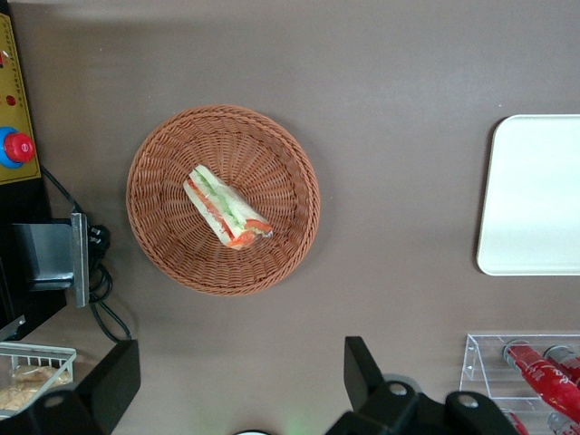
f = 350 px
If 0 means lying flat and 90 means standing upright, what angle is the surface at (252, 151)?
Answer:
around 6 degrees
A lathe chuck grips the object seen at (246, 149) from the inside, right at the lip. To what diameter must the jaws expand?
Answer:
around 0.273 m
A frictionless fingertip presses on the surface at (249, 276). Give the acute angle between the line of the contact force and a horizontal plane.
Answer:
around 36 degrees
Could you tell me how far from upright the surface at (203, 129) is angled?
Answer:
around 36 degrees
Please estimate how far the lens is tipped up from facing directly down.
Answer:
around 15 degrees
